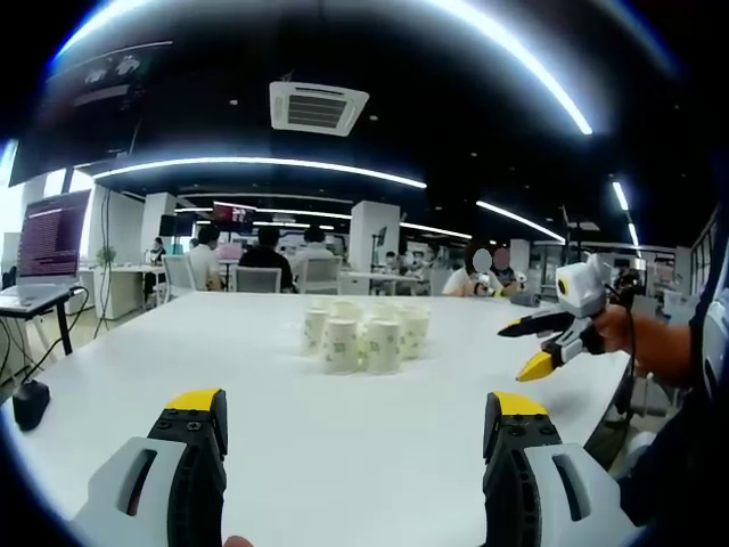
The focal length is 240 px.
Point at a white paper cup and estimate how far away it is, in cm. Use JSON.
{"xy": [340, 352], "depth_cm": 36.9}
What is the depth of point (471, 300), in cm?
130.7
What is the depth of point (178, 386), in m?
0.242
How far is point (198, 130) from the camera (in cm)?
217.8
